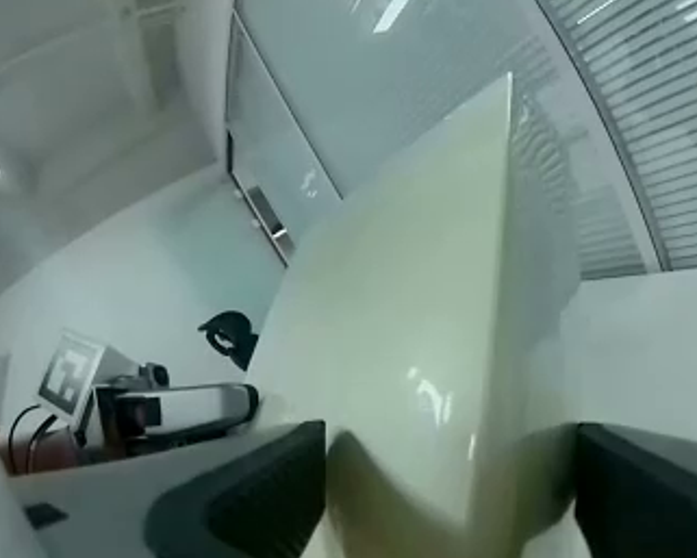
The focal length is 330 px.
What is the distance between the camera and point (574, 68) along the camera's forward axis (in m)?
0.38

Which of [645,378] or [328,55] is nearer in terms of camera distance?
[645,378]

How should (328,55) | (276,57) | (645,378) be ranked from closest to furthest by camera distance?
(645,378)
(328,55)
(276,57)

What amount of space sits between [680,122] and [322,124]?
112.4cm

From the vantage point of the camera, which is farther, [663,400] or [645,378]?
[645,378]

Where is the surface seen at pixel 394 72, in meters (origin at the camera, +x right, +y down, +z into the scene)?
(0.092, -0.525, 0.745)

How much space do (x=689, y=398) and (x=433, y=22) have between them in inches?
31.35

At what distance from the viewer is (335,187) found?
4.450 ft

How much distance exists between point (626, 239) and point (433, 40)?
1.938 ft

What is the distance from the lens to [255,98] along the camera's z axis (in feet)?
5.20

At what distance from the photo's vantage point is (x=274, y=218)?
2.95 metres

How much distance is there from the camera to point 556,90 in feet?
1.43

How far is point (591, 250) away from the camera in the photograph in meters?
0.55

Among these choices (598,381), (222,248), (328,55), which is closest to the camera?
(598,381)

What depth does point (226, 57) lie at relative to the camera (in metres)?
1.59

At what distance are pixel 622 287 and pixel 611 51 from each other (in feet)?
1.39

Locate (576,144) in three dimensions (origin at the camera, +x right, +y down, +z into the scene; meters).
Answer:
(0.396, -0.244, 0.459)

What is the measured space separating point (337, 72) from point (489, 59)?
0.57 m

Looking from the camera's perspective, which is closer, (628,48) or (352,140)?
(628,48)

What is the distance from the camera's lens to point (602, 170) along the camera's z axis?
441 millimetres

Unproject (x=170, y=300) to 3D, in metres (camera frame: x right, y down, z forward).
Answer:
(-1.489, 0.190, 2.755)

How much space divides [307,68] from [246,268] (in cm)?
210.9

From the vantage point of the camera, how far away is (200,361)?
9.052 feet
